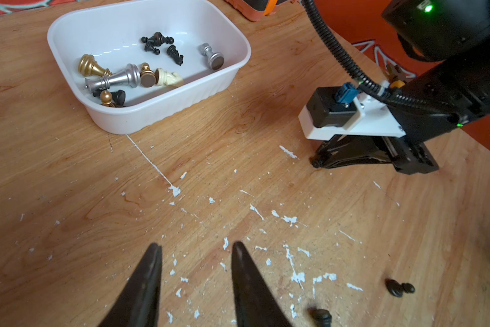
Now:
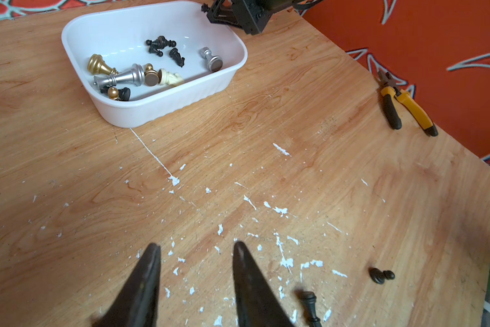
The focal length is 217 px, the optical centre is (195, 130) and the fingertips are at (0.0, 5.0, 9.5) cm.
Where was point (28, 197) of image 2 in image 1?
[15, 215]
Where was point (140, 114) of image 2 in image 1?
[136, 120]
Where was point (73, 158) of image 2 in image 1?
[65, 170]
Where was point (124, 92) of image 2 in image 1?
[118, 95]
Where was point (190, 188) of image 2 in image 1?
[192, 198]
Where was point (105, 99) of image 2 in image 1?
[96, 105]
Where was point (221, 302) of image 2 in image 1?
[228, 325]
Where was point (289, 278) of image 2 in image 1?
[301, 294]
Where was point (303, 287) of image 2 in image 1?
[316, 303]
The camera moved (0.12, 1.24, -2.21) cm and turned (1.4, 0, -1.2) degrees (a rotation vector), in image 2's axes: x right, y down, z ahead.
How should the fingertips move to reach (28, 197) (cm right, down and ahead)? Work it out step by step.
In image 1: (15, 215)
Lens distortion: small
Without the rotation = (15, 215) rotated by (-1.4, 0, 1.2) degrees = (11, 217)
Disparity in y = 217 - 197 = 20 px
Pixels from centre = 217 - 130 = 87 px
Depth = (focal length × move down - pixels from centre × move ahead) / disparity = (217 × 1.24 - 87 × (-2.21)) / 20 = (269.08 - (-192.27)) / 20 = 461.35 / 20 = 23.1 cm
Right of the camera ≈ -17.8 cm
Down from the camera ≈ 6.7 cm
From the fingertips = (right, down, depth) - fingertips = (-17.8, 6.7, 23.1) - (0.0, 5.0, 9.5) = (-17.8, 1.7, 13.6) cm
Between the fingers? no
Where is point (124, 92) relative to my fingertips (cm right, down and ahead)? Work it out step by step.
In image 1: (118, 95)
Lens distortion: small
Without the rotation = (118, 95) rotated by (-1.4, 0, 1.2) degrees = (119, 99)
Disparity in y = 99 - 92 = 7 px, too small to triangulate
Estimated depth ≈ 30.4 cm
Right of the camera ≈ -10.0 cm
Down from the camera ≈ -4.9 cm
From the fingertips = (right, down, depth) - fingertips = (-10.0, -4.9, 30.4) - (0.0, 5.0, 9.5) = (-10.0, -9.9, 20.9) cm
Between the fingers? no
